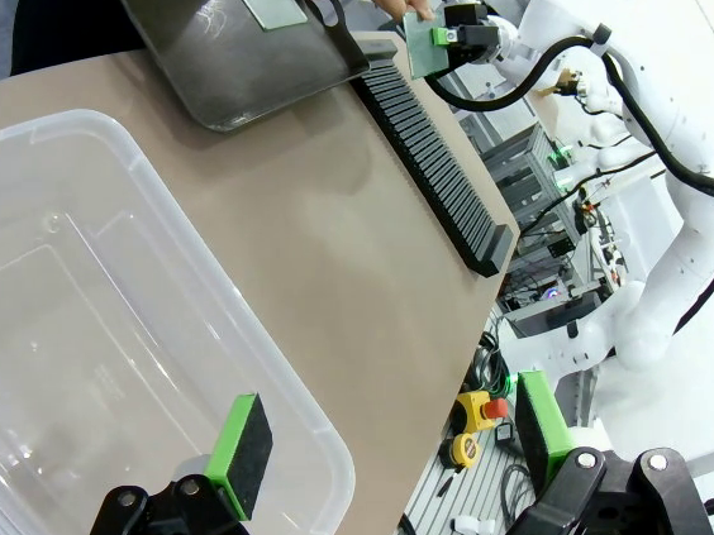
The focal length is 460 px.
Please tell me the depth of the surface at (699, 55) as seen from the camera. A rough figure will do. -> Approximately 2.87 meters.
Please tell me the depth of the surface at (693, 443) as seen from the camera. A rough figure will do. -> Approximately 2.62 meters.
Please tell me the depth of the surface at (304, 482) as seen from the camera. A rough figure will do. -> Approximately 0.33 meters.
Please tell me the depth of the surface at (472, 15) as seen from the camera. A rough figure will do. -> Approximately 0.59 meters.
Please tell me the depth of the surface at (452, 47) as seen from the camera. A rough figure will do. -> Approximately 0.63 meters.
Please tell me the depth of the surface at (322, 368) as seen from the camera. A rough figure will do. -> Approximately 0.47 meters.
